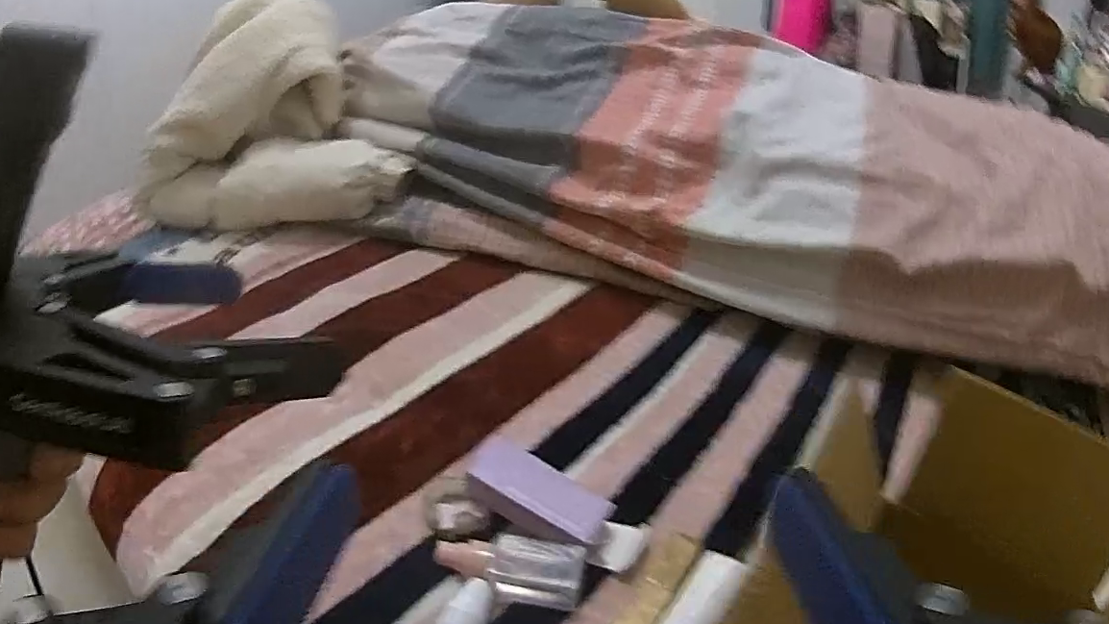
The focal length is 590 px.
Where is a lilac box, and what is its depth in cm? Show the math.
Position in the image: (540, 500)
Opposite edges: (472, 458), (598, 533)
Span in pixels = √((598 - 472)² + (533 - 458)²) = 147 px
Real span ≈ 9.0 cm
Depth = focal length · real span / span in pixels = 590 · 9.0 / 147 = 36.1 cm
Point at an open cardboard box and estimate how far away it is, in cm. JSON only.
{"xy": [980, 522], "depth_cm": 21.2}
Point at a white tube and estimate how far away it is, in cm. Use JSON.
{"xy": [697, 604], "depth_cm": 29.8}
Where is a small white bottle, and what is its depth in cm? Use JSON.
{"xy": [461, 613], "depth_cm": 28.7}
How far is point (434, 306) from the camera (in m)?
0.588
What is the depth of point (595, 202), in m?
0.620
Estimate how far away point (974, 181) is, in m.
0.468
